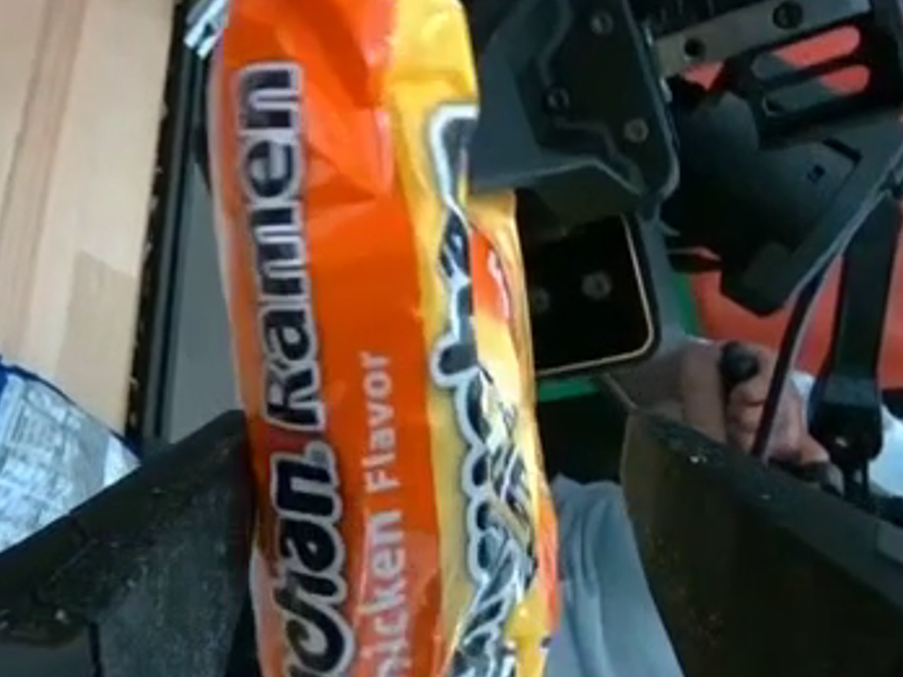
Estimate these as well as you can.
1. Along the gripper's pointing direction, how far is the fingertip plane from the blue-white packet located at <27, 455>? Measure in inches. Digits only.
8
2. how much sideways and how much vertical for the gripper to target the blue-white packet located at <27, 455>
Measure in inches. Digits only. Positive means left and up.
6, -5
